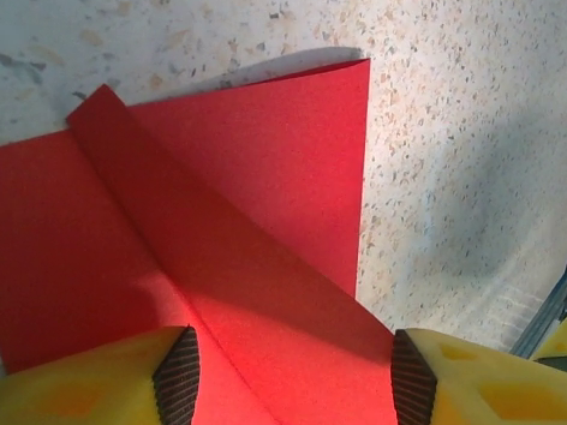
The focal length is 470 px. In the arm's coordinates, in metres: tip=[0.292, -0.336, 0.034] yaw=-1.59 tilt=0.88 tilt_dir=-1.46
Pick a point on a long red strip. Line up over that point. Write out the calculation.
Long red strip: at (308, 349)
Going straight down, the gripper lands at: (280, 341)
Offset right in the picture: about 0.005 m
Offset up in the picture: about -0.004 m
Picture right, in the arm's axes = (cos(yaw), sin(yaw)) = (cos(-1.59), sin(-1.59)) = (-0.019, -1.000)
Picture up, in the arm's axes = (-sin(yaw), cos(yaw)) = (1.000, -0.019)
Move = offset right * picture right + offset up * picture up = 0.005 * (-0.019, -1.000) + (-0.004) * (1.000, -0.019) = (-0.004, -0.005) m
Target = tip + move = (0.292, -0.336) + (-0.004, -0.005) = (0.288, -0.341) m
Distance to move = sqrt((-0.004)^2 + (-0.005)^2) = 0.006 m
Lined up to begin with (within 0.02 m)? 0.006 < 0.02, so yes
